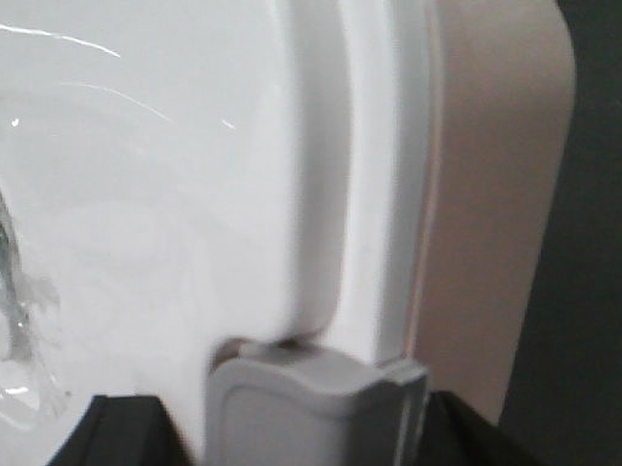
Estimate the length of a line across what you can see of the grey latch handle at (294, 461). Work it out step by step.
Physical size ≈ 3.3 cm
Edges: (205, 460), (411, 463)
Size in pixels = √((411 - 205)² + (463 - 460)²) = 206 px
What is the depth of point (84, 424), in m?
0.096
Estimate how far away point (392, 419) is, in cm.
8.4
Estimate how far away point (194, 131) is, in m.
0.086
